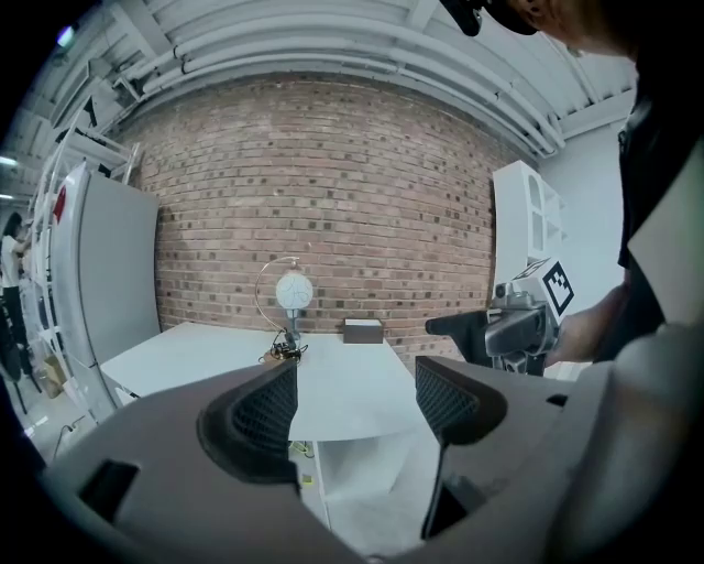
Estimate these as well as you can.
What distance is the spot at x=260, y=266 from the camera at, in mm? 806 mm
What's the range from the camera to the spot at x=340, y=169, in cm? 81.1 cm
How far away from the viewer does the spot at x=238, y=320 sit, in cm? 81.2 cm
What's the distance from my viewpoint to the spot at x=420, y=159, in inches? 34.4 in
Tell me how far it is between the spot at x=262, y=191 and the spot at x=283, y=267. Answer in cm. 43.0 cm
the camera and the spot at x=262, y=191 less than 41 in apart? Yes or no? yes
